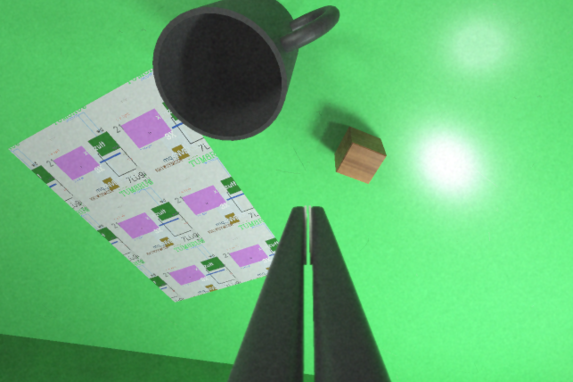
the mug along-axis offset from the gripper tips: 192 mm
the cube fingertip range: 177 mm
